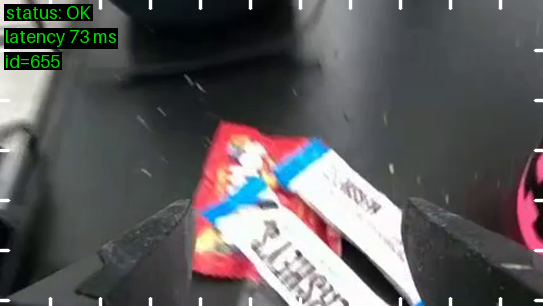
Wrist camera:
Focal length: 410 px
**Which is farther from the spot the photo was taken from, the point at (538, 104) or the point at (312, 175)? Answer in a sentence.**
Of the point at (538, 104) and the point at (312, 175), the camera is farther from the point at (538, 104).

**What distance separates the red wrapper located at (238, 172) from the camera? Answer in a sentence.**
The estimated depth of the red wrapper located at (238, 172) from the camera is 20.0 centimeters.

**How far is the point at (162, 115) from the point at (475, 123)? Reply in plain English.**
Straight-line distance, the point at (162, 115) to the point at (475, 123): 17.9 centimeters.

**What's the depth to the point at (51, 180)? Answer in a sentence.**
The distance between the lens and the point at (51, 180) is 22.3 centimeters.

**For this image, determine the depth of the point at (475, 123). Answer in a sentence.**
Measured from the camera, the point at (475, 123) is 22.7 centimeters away.

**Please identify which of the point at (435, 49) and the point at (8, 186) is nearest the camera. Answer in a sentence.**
Comparing the point at (435, 49) and the point at (8, 186), the smaller distance from the camera belongs to the point at (8, 186).

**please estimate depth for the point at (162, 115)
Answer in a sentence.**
The point at (162, 115) is at a depth of 24.5 centimeters.

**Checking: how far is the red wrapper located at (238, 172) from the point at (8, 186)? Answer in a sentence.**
The distance of the red wrapper located at (238, 172) from the point at (8, 186) is about 12.7 centimeters.

